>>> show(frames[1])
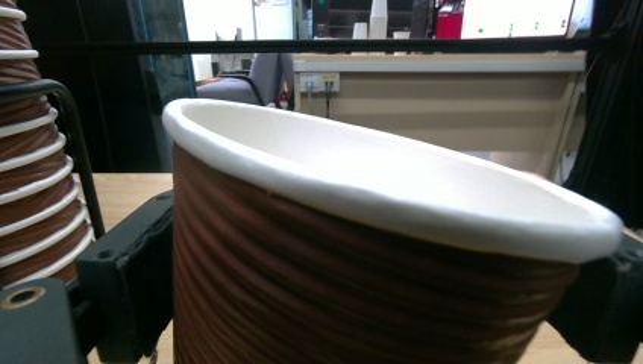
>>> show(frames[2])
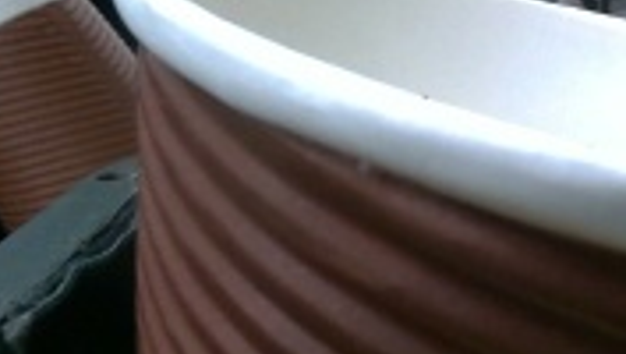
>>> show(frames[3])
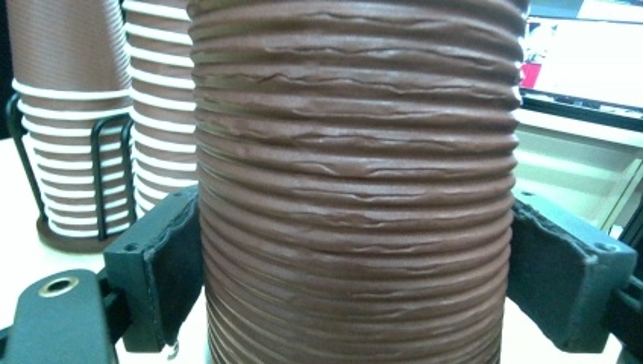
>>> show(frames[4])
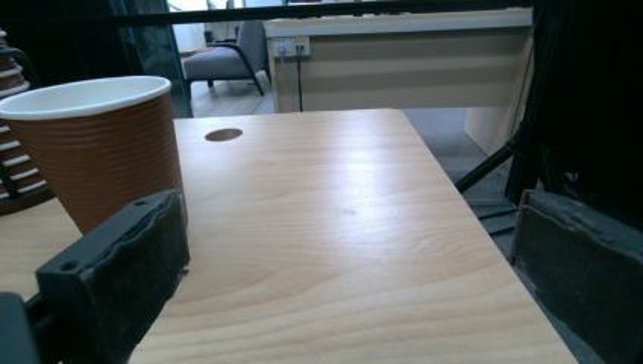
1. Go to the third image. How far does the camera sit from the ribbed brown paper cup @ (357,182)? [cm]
roughly 5.2 cm
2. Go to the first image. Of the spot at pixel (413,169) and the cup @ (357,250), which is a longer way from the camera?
the spot at pixel (413,169)
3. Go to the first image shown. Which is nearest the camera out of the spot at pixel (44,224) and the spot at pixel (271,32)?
the spot at pixel (44,224)
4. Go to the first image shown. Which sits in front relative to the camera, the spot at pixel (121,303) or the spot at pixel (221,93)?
the spot at pixel (121,303)
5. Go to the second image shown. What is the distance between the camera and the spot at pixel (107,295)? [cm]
roughly 7.8 cm
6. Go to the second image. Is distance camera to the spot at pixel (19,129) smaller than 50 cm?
yes
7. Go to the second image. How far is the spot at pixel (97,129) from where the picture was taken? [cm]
roughly 29.7 cm
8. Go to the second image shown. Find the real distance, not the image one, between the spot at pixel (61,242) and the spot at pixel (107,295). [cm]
roughly 0.6 cm
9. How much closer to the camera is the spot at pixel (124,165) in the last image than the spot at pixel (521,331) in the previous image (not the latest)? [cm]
12.1 cm
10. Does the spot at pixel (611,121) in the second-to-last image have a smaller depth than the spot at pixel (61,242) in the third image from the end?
no
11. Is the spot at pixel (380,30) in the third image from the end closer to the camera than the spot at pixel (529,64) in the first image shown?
yes
